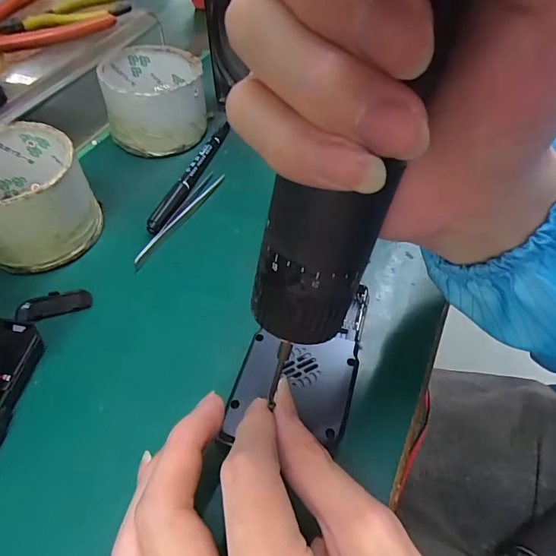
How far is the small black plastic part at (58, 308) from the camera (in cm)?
26.4
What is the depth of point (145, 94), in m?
0.331
